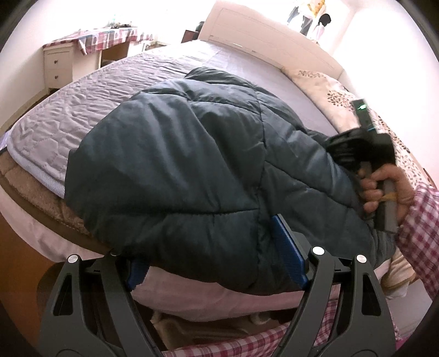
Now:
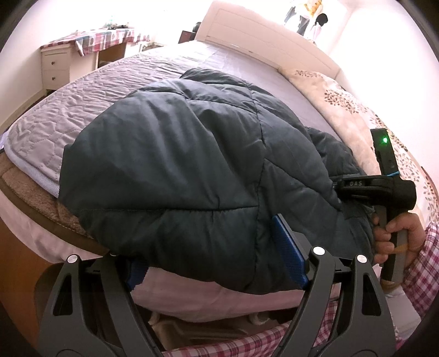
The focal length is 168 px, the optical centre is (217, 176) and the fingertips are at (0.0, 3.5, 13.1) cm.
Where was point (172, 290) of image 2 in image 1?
[176, 290]
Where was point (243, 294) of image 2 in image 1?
[245, 295]
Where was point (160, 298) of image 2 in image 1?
[163, 297]
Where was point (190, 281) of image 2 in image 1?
[193, 282]
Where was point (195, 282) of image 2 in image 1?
[198, 283]
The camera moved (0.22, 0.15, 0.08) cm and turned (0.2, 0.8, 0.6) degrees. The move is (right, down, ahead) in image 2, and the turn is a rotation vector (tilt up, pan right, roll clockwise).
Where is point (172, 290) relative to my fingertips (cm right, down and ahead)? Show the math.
Same point in image 1: (176, 290)
Lens distortion: too large to triangulate
Depth ~ 12.8 cm
Right of the camera ~ -4.2 cm
Down from the camera ~ 10.9 cm
Offset = (right, down, depth) - fingertips = (-4.2, 10.9, 12.8) - (0.0, 3.5, 13.1) = (-4.2, 7.4, -0.3) cm
Between the fingers? no
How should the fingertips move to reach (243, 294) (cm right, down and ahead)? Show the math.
Same point in image 1: (245, 295)
Lens distortion: too large to triangulate
Depth ~ 14.5 cm
Right of the camera ~ 2.8 cm
Down from the camera ~ 12.6 cm
Offset = (right, down, depth) - fingertips = (2.8, 12.6, 14.5) - (0.0, 3.5, 13.1) = (2.8, 9.1, 1.4) cm
Between the fingers? no
